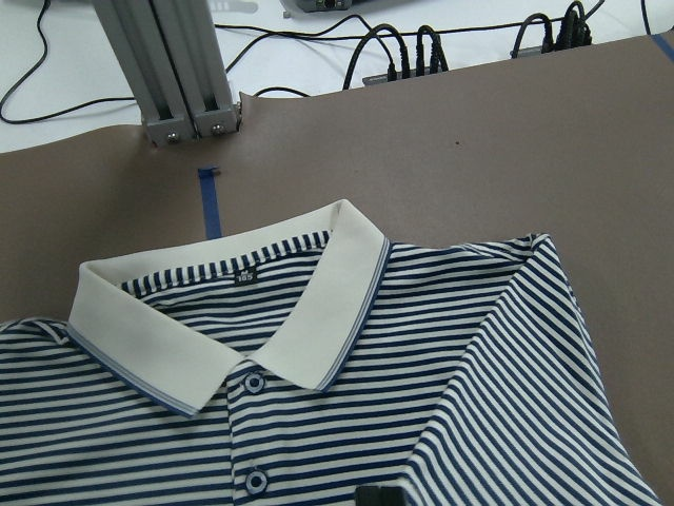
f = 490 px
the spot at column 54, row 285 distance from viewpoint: 30.6 cm
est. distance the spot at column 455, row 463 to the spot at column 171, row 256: 19.7 cm
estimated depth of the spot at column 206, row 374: 26.2 cm
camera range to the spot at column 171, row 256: 29.8 cm
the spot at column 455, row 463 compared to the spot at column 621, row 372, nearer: The spot at column 455, row 463
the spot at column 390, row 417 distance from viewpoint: 25.8 cm
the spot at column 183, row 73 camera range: 31.4 cm
